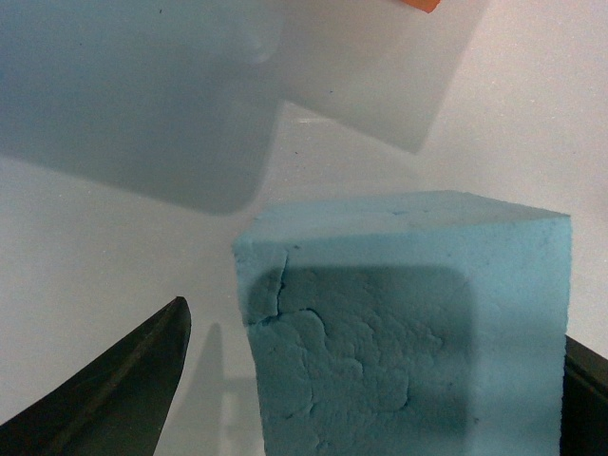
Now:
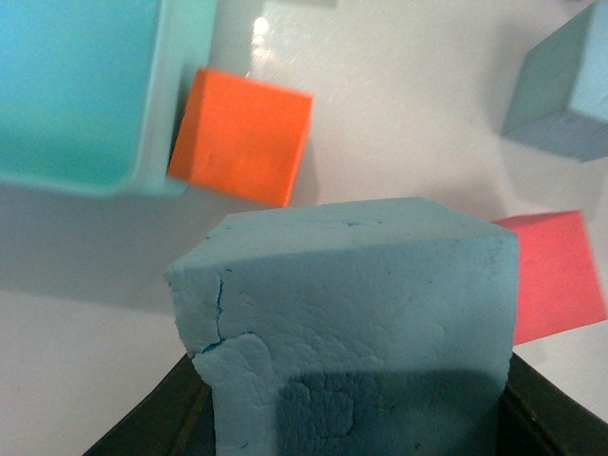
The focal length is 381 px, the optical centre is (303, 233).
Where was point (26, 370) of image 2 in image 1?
out of view
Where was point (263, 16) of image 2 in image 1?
out of view
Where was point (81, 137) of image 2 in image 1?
out of view
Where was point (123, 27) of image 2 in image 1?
out of view
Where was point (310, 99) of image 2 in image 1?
out of view
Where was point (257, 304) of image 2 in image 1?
moved
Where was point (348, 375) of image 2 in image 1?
moved
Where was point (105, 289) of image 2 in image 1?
[50, 125]
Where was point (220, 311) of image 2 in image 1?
moved
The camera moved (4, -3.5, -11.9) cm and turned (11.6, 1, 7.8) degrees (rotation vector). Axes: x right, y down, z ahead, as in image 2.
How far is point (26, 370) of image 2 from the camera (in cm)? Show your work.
Match in image 1: out of view, so can't triangulate
Depth ≈ 24.5 cm
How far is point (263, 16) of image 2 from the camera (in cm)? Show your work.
Match in image 1: out of view, so can't triangulate
Depth ≈ 25.5 cm
